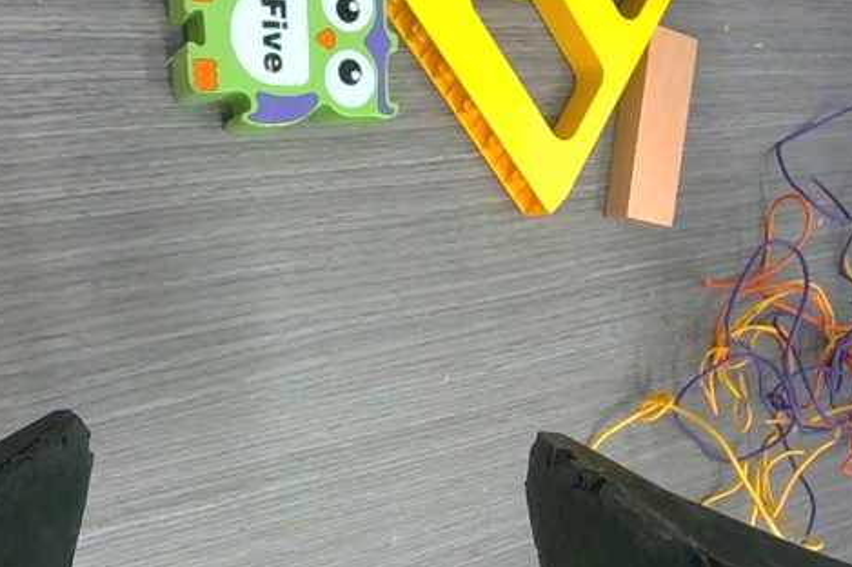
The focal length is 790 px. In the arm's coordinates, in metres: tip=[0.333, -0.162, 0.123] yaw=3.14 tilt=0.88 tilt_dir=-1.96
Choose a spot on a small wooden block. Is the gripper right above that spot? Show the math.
Small wooden block: pixel (653, 109)
Where the gripper would land: (167, 381)
Gap right in the picture ≈ 0.189 m
Gap up in the picture ≈ 0.099 m
Picture right, in the arm's axes = (cos(yaw), sin(yaw)) = (cos(3.14), sin(3.14)) = (-1.000, 0.002)
Picture up, in the arm's axes = (-sin(yaw), cos(yaw)) = (-0.002, -1.000)
Move = gap right * picture right + gap up * picture up = 0.189 * (-1.000, 0.002) + 0.099 * (-0.002, -1.000) = (-0.189, -0.099) m
Target = tip + move = (0.333, -0.162) + (-0.189, -0.099) = (0.144, -0.261) m
Distance to move = sqrt((-0.189)^2 + (-0.099)^2) = 0.213 m
Lined up (within 0.02 m)? 0.213 >= 0.02, so no
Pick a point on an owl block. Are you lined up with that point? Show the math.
Owl block: pixel (287, 46)
Where the gripper would land: (167, 381)
Gap right in the picture ≈ 0.033 m
Gap up in the picture ≈ 0.102 m
Picture right, in the arm's axes = (cos(yaw), sin(yaw)) = (cos(3.14), sin(3.14)) = (-1.000, 0.002)
Picture up, in the arm's axes = (-sin(yaw), cos(yaw)) = (-0.002, -1.000)
Move = gap right * picture right + gap up * picture up = 0.033 * (-1.000, 0.002) + 0.102 * (-0.002, -1.000) = (-0.033, -0.102) m
Target = tip + move = (0.333, -0.162) + (-0.033, -0.102) = (0.300, -0.264) m
Distance to move = sqrt((-0.033)^2 + (-0.102)^2) = 0.107 m
Lined up (within 0.02 m)? 0.107 >= 0.02, so no
